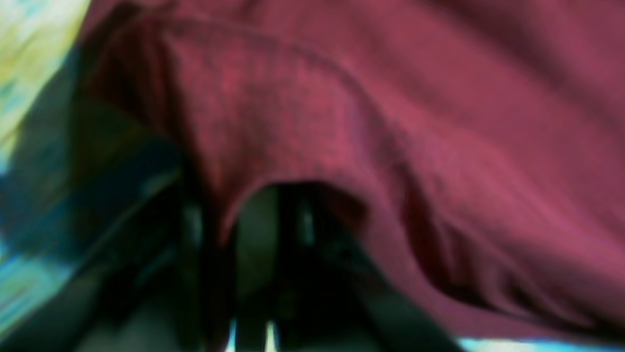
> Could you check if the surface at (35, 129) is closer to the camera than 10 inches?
Yes.
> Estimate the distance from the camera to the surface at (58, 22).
7.5 inches.
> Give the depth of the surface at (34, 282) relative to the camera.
6.6 inches.
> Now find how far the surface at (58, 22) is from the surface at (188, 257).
5.9 inches.
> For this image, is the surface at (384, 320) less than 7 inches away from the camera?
Yes.
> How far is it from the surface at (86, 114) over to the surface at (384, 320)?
6.3 inches.
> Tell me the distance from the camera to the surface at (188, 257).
3.5 inches.
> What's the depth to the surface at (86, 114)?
7.4 inches.
